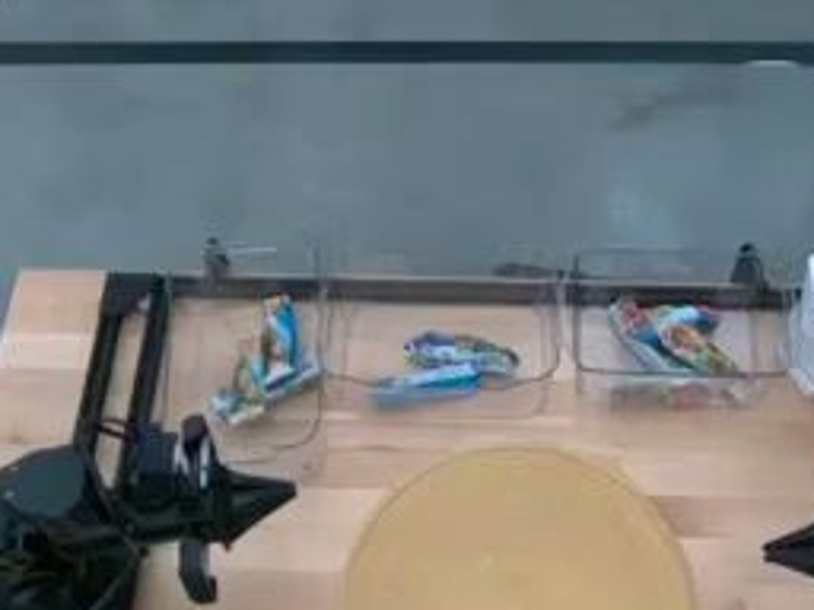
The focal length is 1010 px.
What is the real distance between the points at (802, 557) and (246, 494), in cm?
48.6
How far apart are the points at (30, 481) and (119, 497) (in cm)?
8.6
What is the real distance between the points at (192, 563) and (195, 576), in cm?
1.1
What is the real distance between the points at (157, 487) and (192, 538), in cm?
5.1
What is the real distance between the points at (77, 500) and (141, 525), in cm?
7.2
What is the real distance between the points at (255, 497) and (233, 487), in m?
0.025
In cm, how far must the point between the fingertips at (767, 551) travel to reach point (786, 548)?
2.1
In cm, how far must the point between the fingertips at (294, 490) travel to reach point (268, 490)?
2.3
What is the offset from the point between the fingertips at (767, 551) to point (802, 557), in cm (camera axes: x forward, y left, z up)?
-1.3, -2.7, -0.4
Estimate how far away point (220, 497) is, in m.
0.876
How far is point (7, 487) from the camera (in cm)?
79.7
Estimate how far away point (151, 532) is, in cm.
87.3
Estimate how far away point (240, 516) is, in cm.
89.8
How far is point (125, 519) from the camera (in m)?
0.860
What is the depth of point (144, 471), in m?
0.823
